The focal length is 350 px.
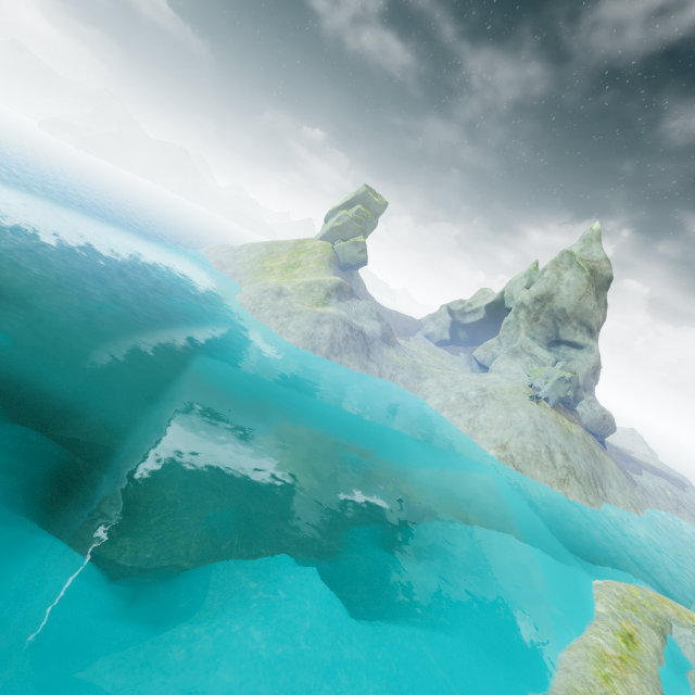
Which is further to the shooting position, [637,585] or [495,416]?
[495,416]

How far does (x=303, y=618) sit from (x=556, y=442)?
36.6m

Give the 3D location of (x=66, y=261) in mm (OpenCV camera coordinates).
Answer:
(-40441, -12437, 50062)

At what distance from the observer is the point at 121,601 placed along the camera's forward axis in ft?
37.9

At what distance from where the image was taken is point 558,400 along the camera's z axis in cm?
4247

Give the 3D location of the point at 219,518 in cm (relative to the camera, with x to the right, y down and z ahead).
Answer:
(-671, 900, 1828)

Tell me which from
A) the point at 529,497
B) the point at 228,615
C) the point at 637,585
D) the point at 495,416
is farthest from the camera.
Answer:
the point at 495,416

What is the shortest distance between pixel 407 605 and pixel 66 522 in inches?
631

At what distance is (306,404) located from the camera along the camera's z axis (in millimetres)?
34062

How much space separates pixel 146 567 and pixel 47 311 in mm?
36605

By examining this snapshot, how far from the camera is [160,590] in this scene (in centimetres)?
1290

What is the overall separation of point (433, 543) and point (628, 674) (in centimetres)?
1023

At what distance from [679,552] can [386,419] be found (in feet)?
123

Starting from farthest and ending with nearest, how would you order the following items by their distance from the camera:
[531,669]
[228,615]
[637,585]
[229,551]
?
[637,585] → [229,551] → [531,669] → [228,615]

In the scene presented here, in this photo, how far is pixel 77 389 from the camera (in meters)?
26.3

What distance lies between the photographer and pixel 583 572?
23.7 metres

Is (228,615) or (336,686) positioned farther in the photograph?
(228,615)

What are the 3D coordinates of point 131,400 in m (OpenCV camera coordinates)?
(-18.34, 4.48, 29.56)

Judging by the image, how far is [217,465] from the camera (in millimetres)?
26844

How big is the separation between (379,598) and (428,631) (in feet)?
13.2

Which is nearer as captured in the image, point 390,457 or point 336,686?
point 336,686

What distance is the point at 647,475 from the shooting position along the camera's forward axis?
177ft

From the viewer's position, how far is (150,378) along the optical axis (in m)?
31.5
